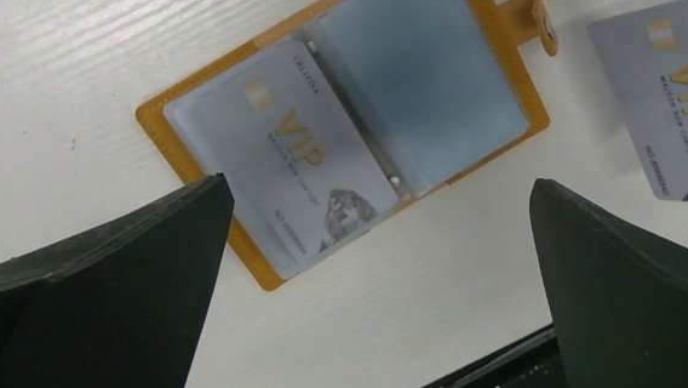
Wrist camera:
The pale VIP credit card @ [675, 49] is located 11cm from the end effector's fingertips.
